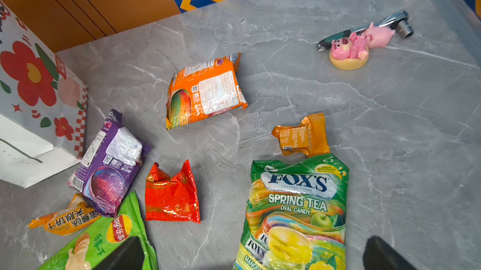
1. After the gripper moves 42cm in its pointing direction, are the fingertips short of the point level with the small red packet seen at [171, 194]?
no
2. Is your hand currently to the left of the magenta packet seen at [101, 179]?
no
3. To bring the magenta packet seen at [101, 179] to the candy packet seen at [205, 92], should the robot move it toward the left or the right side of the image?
right
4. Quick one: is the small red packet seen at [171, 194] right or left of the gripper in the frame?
left
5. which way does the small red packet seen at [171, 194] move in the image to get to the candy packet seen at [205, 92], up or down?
up
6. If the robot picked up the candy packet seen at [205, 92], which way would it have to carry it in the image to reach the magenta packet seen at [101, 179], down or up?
down
